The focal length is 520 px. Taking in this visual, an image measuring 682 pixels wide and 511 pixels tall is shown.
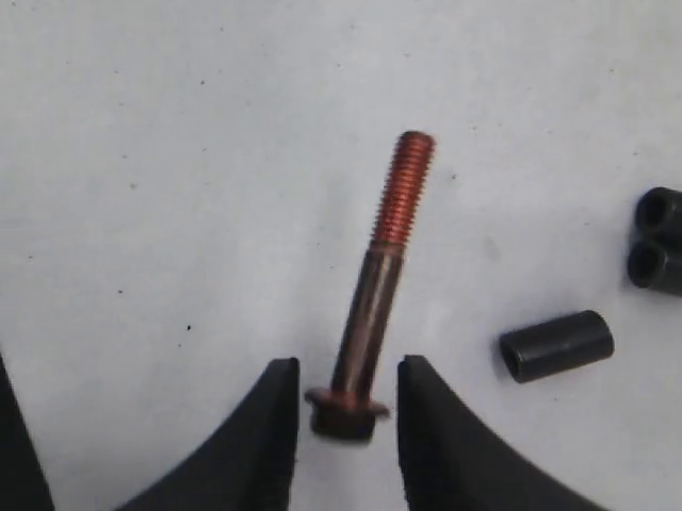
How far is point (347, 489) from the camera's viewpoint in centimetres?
20.0

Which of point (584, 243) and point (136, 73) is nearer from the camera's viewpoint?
point (136, 73)

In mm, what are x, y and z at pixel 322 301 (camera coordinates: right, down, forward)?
(-9, 25, 187)

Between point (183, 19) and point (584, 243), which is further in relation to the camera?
point (584, 243)

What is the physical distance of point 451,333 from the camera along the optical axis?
195 mm

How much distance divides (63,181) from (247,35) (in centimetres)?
7.6

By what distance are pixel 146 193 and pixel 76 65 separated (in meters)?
0.044

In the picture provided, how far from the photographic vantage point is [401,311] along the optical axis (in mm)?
191

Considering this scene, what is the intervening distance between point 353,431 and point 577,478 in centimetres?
15.0

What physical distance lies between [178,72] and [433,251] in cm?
10.5

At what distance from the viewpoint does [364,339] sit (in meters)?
0.110

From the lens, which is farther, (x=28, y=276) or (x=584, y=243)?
(x=584, y=243)

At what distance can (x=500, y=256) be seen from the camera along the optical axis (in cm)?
19.3

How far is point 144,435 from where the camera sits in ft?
0.613

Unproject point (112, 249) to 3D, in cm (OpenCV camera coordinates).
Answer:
(-7.8, 0.6, 17.5)

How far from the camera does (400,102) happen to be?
0.587 feet

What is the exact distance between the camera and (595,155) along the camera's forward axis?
0.626ft
